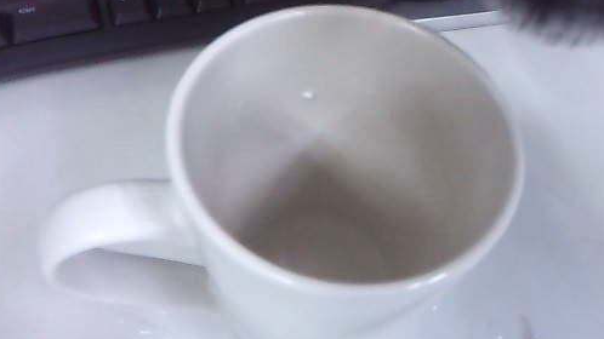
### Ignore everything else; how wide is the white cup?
It measures about 7.4 cm.

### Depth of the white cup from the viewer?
The camera is 20.3 cm from the white cup.

